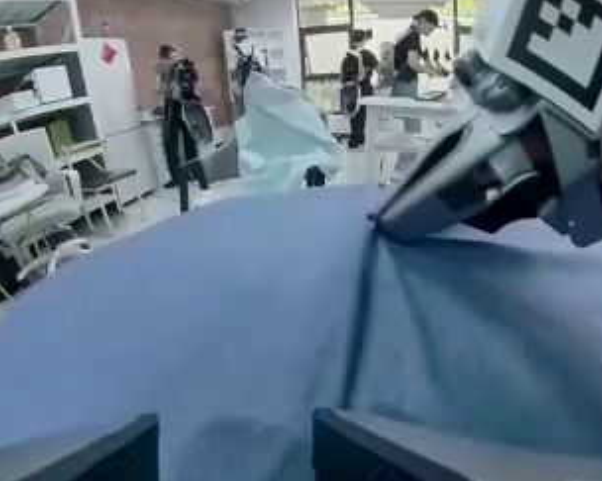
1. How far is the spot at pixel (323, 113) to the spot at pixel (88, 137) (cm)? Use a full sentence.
The 3D distance between the spot at pixel (323, 113) and the spot at pixel (88, 137) comes to 212.4 cm.
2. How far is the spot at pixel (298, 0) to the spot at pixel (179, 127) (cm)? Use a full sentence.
The 3D distance between the spot at pixel (298, 0) and the spot at pixel (179, 127) comes to 392.2 cm.
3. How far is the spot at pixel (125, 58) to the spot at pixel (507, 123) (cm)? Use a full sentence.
The 3D distance between the spot at pixel (125, 58) and the spot at pixel (507, 123) comes to 312.7 cm.
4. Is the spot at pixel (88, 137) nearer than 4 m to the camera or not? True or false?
True
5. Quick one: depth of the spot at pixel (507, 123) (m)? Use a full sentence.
The distance from the camera to the spot at pixel (507, 123) is 0.161 m.
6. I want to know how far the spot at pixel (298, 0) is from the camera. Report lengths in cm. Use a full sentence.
Seen from the camera, the spot at pixel (298, 0) lies at a depth of 485.3 cm.
